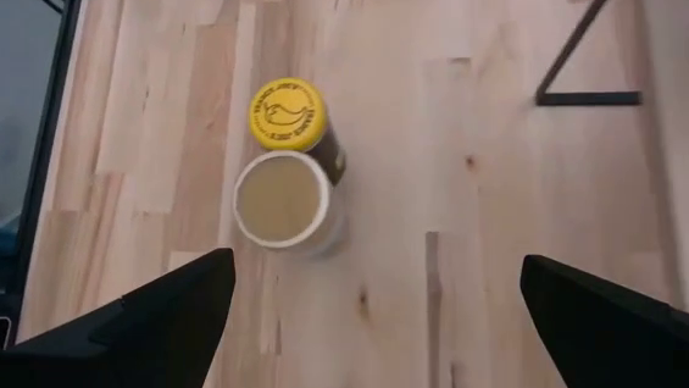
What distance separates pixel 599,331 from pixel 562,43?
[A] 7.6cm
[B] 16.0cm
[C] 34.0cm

C

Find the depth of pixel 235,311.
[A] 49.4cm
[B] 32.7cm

B

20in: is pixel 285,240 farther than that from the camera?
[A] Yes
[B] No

B

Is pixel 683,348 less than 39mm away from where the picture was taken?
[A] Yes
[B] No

B

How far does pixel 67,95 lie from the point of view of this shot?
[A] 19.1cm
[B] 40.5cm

B

